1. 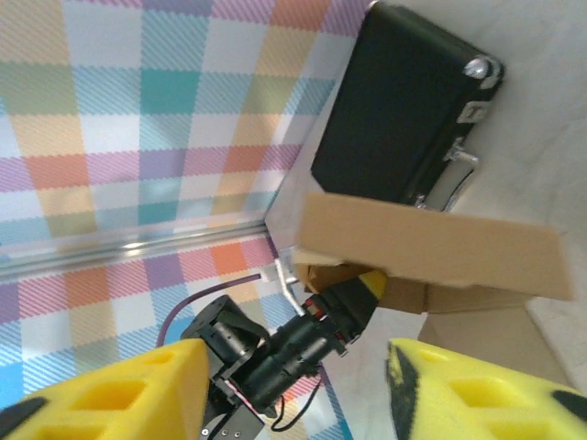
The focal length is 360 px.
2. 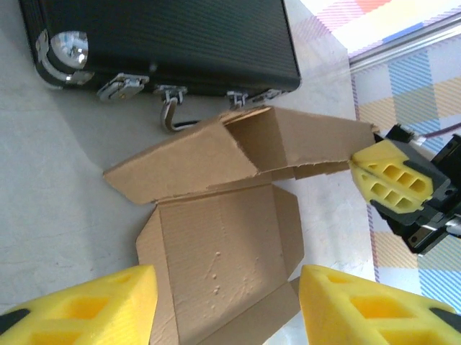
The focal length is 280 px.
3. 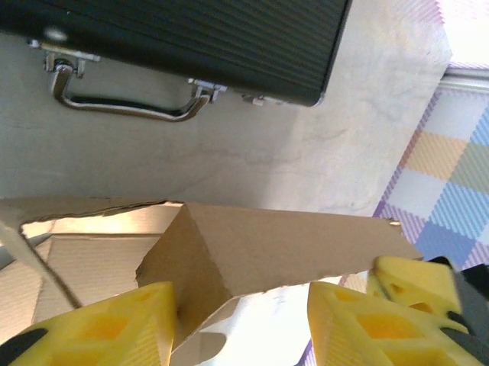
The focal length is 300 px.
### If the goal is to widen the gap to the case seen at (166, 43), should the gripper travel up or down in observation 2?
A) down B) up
A) down

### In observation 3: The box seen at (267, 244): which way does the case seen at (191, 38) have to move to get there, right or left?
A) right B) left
A) right

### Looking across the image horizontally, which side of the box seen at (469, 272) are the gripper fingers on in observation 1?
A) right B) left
B) left

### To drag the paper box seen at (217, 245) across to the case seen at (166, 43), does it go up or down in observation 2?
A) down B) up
B) up

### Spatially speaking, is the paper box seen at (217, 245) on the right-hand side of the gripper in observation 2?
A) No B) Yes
A) No

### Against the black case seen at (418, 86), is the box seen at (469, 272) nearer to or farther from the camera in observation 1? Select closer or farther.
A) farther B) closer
B) closer

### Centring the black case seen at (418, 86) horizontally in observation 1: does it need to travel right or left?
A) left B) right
A) left

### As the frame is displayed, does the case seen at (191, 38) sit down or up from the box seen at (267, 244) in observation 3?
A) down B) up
B) up

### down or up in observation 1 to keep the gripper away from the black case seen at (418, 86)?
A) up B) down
B) down

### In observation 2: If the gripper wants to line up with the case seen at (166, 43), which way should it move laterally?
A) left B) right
A) left

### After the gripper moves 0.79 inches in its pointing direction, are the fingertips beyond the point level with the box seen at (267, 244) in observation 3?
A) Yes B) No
B) No

